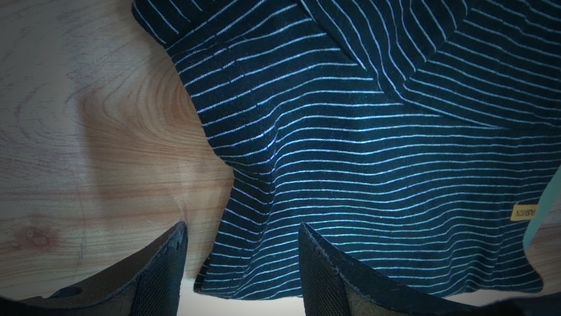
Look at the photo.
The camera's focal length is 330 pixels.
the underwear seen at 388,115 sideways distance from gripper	Right 69 mm
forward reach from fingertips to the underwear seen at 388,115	46 mm
